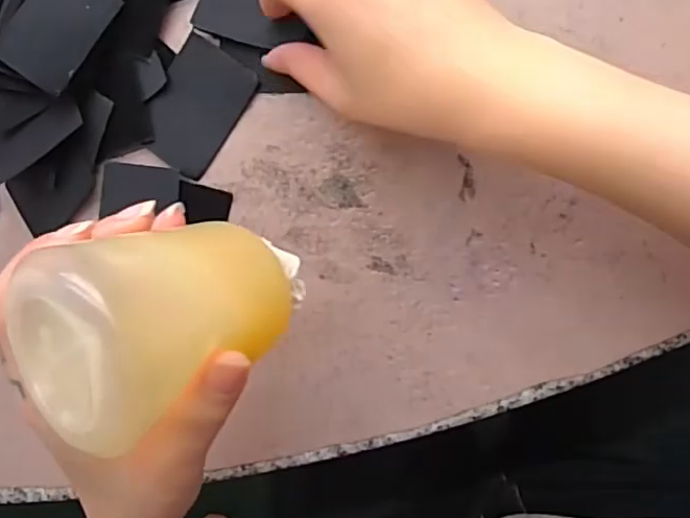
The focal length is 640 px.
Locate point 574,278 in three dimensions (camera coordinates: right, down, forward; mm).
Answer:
(115, 12, 311)

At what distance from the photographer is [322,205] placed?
12.98 inches

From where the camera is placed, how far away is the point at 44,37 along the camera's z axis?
31.1 centimetres

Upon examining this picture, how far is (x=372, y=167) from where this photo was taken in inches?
12.72

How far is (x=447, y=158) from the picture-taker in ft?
1.040

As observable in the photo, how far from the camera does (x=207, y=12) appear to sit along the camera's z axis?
32.4 centimetres

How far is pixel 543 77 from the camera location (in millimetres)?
229

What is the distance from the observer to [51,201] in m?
0.348

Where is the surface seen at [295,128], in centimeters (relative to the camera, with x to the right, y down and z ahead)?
(-2.6, -6.7, 32.9)

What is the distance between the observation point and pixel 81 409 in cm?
17.5

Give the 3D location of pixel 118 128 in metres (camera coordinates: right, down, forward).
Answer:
(-0.129, -0.069, 0.339)

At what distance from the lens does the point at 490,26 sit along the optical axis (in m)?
0.239
